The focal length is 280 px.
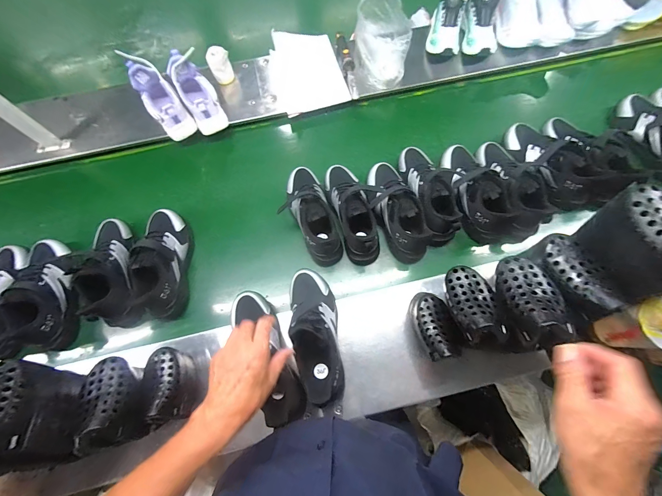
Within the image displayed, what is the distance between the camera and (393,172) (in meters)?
0.721

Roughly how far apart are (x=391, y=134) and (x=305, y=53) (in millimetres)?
350

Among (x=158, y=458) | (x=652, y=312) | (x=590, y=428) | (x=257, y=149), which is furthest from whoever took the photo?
(x=257, y=149)

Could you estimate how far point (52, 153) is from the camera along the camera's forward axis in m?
0.797

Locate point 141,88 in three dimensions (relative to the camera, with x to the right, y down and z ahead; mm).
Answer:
(-481, -404, 714)

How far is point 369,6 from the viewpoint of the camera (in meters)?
0.781

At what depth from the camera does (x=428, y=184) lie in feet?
2.119

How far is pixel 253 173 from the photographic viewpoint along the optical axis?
2.581 ft

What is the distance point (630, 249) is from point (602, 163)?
0.387m

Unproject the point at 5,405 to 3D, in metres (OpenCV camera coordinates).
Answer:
(-0.445, 0.216, 0.386)

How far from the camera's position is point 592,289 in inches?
17.03

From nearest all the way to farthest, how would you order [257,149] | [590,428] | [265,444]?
1. [590,428]
2. [265,444]
3. [257,149]

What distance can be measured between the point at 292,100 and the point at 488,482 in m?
1.272

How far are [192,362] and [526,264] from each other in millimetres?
666

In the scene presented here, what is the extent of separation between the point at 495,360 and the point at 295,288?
424 millimetres

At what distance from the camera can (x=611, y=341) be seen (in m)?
0.542

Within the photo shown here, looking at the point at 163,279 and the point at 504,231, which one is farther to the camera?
the point at 504,231

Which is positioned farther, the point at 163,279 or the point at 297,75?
the point at 297,75

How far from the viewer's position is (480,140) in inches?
31.30

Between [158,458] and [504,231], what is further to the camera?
[504,231]

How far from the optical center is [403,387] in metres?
0.570

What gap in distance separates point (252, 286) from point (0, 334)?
0.488 metres

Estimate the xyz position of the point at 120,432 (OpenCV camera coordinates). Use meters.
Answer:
(-0.330, 0.288, 0.441)
